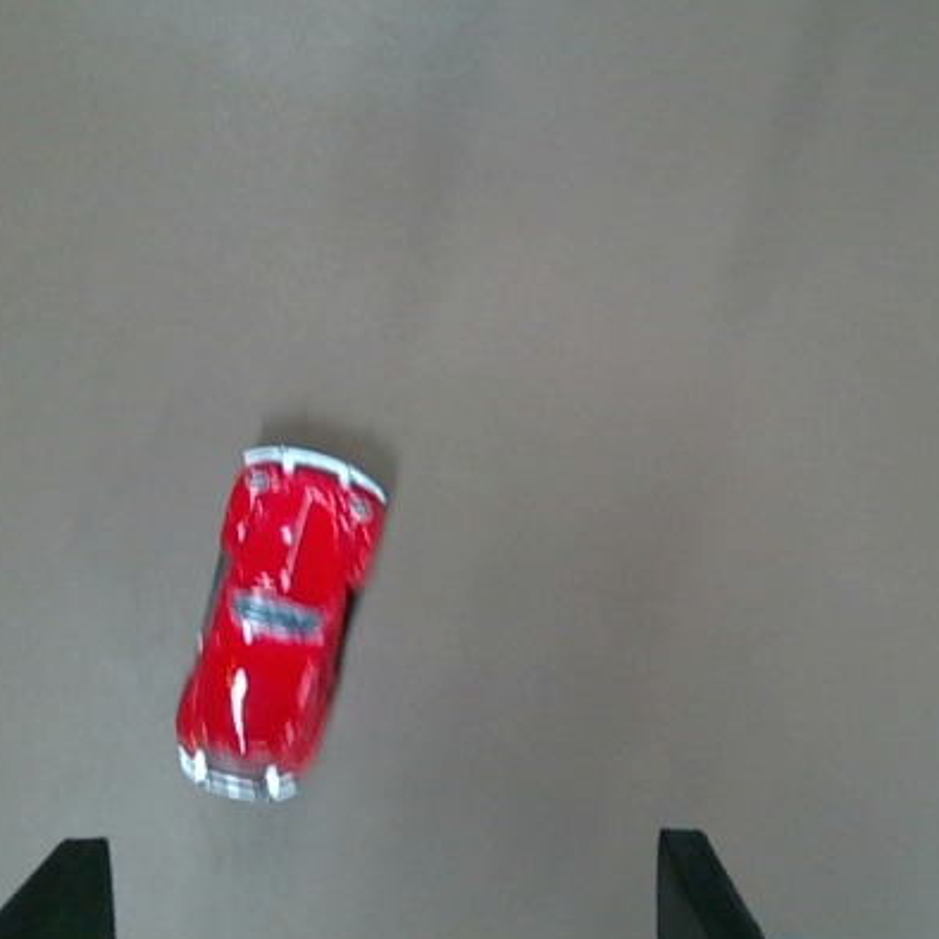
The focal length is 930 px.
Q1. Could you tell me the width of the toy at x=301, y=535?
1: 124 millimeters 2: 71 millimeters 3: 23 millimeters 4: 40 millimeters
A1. 4

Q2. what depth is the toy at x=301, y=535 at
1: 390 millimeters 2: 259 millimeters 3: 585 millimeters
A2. 2

